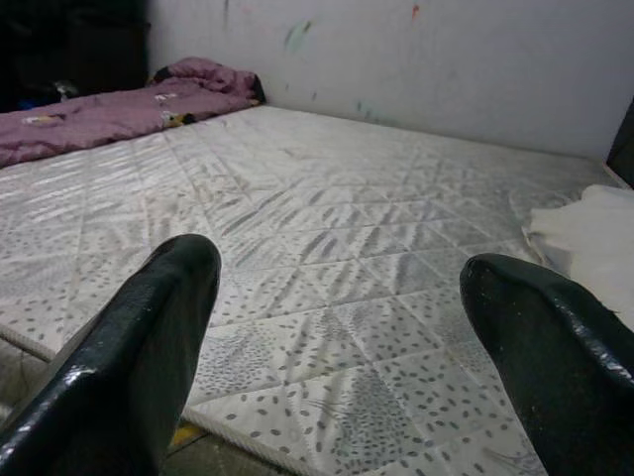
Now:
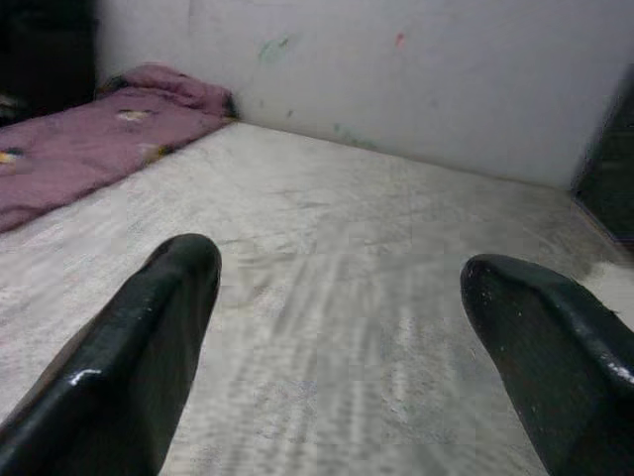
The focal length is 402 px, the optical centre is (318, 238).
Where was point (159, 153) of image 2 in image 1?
[182, 121]
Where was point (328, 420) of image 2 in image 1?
[247, 289]
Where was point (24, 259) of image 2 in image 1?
[37, 176]
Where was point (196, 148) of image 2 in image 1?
[218, 121]
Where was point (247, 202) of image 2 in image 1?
[246, 153]
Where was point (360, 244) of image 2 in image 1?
[343, 184]
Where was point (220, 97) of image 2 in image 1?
[247, 80]
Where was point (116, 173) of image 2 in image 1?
[137, 130]
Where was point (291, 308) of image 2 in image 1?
[251, 219]
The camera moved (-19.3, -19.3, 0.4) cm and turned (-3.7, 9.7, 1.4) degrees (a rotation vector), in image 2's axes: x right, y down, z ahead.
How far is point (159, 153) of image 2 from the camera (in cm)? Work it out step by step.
In image 1: (182, 121)
Lens distortion: small
Without the rotation = (182, 121) rotated by (3.7, -9.7, -1.4) degrees = (93, 86)
Parallax in y = 86 - 153 = -67 px
Pixels from centre = 86 - 238 = -152 px
Depth = (focal length × move down - pixels from centre × move ahead) / parallax = (402 × (-19.3) - (-152) × 0.4) / (-67) = (-7758.6 - (-60.8)) / (-67) = -7697.8 / (-67) = 114.9 cm
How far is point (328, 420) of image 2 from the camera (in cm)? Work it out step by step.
In image 1: (247, 289)
Lens distortion: small
Without the rotation = (247, 289) rotated by (3.7, -9.7, -1.4) degrees = (176, 267)
Parallax in y = 267 - 420 = -153 px
Pixels from centre = 267 - 238 = 29 px
Depth = (focal length × move down - pixels from centre × move ahead) / parallax = (402 × (-19.3) - 29 × 0.4) / (-153) = (-7758.6 - 11.6) / (-153) = -7770.2 / (-153) = 50.8 cm
